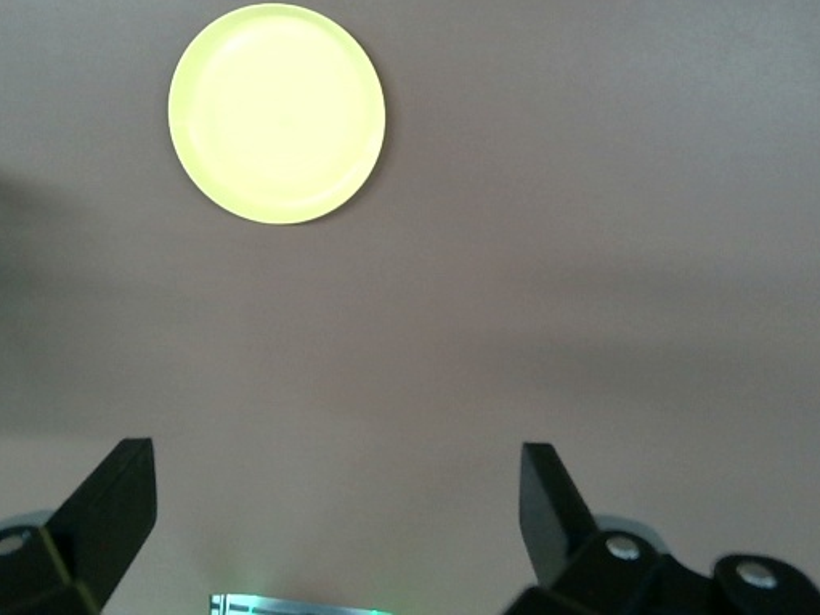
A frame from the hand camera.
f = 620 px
pointing at the yellow plate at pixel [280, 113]: required horizontal and vertical move
Report lengths in inches. left: 3.0; up: 4.7
how far ahead of the gripper tips is the yellow plate along its axis
Report lengths in inches. Just the number. 15.4
